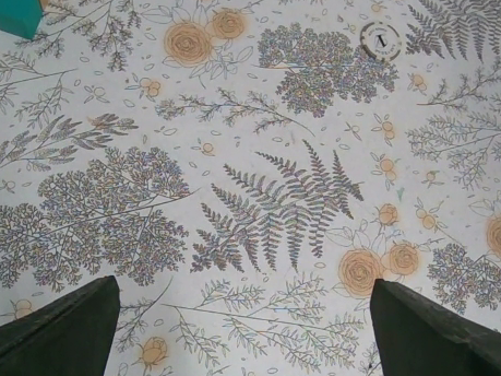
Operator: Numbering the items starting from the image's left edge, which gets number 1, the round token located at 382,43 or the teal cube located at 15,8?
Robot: the teal cube
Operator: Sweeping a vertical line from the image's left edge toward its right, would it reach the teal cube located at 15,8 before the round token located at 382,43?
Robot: yes
